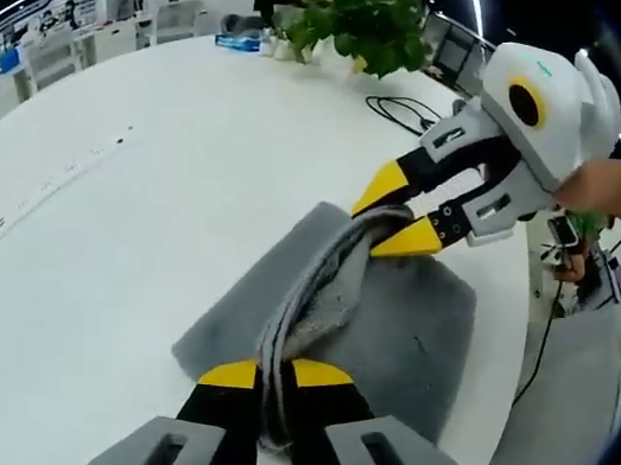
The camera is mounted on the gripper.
The depth of the grey towel @ x=413, y=325 is 14.1 centimetres.
The distance from the spot at x=94, y=319 to the desk @ x=93, y=254 is 6.1 centimetres.
Looking through the camera, the desk @ x=93, y=254 is about 15.7 centimetres away.
The 3D distance between the spot at x=246, y=250 and the grey towel @ x=413, y=325 comes to 14.1 centimetres.
